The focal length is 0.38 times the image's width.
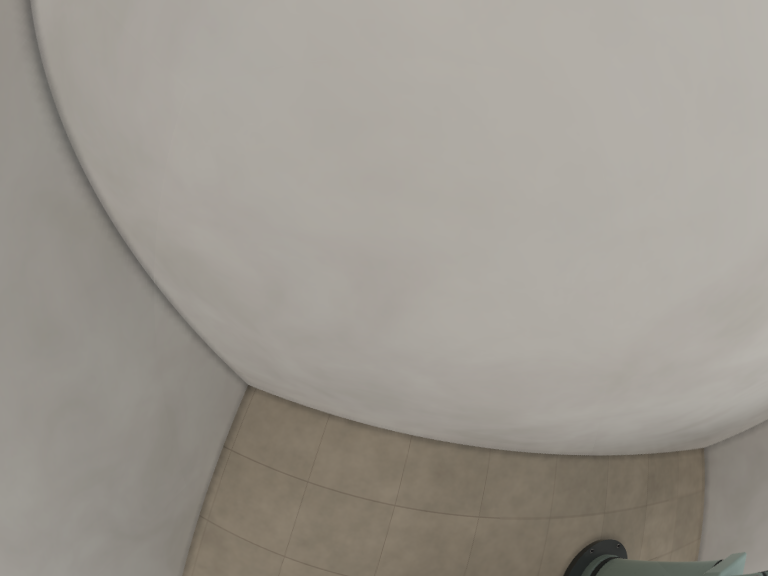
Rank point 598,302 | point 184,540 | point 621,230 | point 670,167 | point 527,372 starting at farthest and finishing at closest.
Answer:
point 184,540 > point 527,372 > point 598,302 > point 621,230 > point 670,167

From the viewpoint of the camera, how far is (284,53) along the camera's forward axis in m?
0.178

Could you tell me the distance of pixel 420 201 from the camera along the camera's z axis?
27.5 centimetres

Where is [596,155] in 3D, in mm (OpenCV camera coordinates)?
(177, -111, 182)

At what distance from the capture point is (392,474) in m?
1.132

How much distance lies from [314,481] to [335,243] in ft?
3.940

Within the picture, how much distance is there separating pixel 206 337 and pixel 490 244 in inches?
37.45

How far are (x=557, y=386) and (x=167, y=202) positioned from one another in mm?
808

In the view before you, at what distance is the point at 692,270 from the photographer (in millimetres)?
216

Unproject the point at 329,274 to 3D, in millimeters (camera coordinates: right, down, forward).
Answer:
(-76, -19, 406)

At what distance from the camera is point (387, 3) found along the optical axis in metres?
0.136

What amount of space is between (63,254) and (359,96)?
0.653 meters

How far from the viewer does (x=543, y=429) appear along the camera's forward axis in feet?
2.649

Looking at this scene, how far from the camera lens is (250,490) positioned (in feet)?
3.335

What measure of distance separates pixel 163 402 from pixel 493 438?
1.222 meters

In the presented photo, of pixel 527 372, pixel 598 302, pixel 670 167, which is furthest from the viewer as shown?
pixel 527 372

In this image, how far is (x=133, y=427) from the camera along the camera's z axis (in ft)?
1.882

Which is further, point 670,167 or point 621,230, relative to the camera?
point 621,230

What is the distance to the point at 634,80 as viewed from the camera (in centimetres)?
12.0

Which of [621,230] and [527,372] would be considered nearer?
[621,230]

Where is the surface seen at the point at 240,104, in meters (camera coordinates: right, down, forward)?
(-0.139, -0.178, 0.222)

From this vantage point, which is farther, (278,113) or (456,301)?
(456,301)

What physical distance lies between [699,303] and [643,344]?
127 millimetres
